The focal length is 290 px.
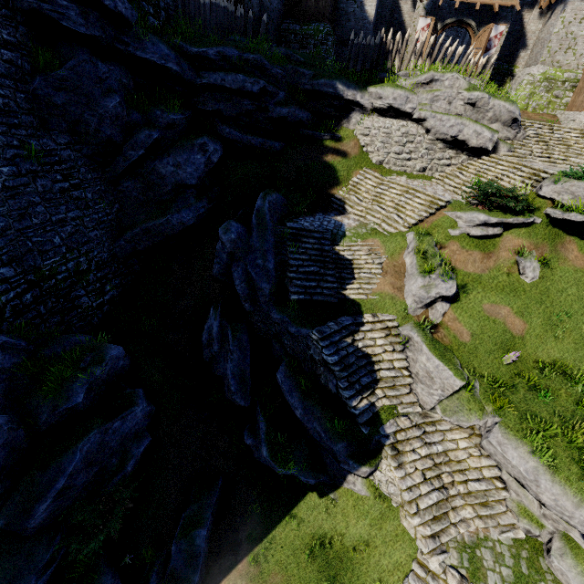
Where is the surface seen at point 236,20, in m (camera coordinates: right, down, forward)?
(-3.02, -14.85, 15.98)

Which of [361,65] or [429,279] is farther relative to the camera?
[361,65]

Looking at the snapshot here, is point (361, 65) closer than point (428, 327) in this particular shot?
No

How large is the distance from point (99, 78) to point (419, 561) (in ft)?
64.1

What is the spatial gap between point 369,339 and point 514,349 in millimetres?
6116

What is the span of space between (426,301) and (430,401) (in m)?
3.97

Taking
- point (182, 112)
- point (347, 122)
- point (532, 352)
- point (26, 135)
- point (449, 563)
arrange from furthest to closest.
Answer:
1. point (347, 122)
2. point (182, 112)
3. point (532, 352)
4. point (26, 135)
5. point (449, 563)

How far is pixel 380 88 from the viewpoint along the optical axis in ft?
55.0

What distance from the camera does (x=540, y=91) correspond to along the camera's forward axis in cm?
2088

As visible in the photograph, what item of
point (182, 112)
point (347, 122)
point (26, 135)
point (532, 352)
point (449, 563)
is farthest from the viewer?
point (347, 122)

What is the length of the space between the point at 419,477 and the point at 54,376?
12327 mm

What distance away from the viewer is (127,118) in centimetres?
1199

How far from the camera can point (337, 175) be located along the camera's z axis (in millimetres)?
17625

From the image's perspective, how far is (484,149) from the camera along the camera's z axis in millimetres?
17109

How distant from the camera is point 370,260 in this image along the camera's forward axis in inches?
548

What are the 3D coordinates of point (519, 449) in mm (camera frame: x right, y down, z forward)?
(7468, 5163, 9578)

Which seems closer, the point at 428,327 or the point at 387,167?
the point at 428,327

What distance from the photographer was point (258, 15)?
18.2 m

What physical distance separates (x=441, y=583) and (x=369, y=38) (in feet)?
82.0

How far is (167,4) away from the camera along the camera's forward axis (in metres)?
13.9

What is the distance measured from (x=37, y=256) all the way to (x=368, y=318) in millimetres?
12760

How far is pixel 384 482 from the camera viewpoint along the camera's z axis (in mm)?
10125

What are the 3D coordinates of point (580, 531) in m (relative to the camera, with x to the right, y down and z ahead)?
(8.39, 6.96, 8.48)
